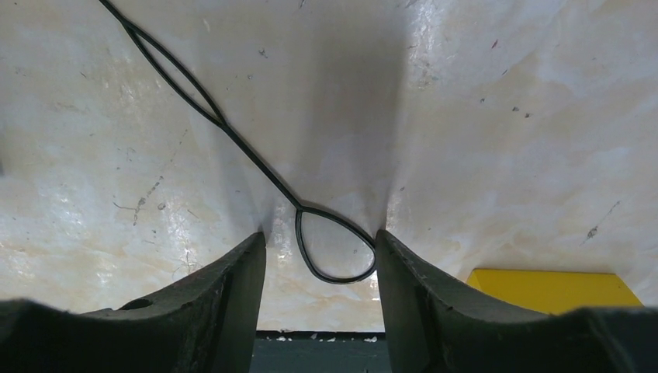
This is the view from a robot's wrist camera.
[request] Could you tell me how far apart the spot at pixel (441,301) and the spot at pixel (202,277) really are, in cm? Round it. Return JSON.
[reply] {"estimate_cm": 6}
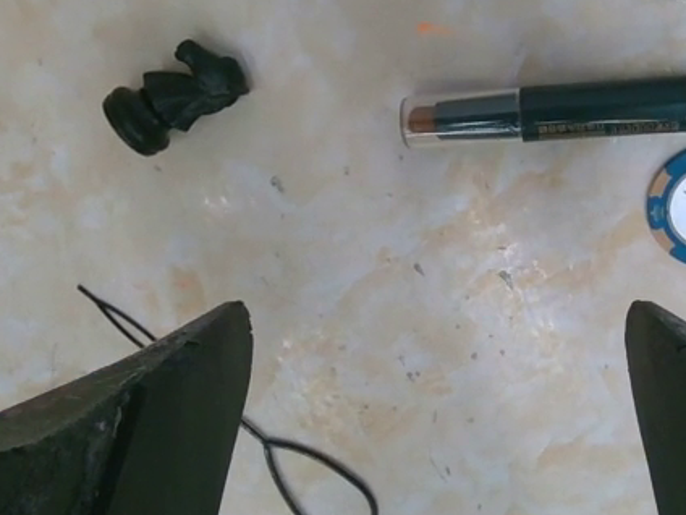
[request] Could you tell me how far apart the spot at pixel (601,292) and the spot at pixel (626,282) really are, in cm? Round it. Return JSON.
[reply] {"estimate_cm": 1}
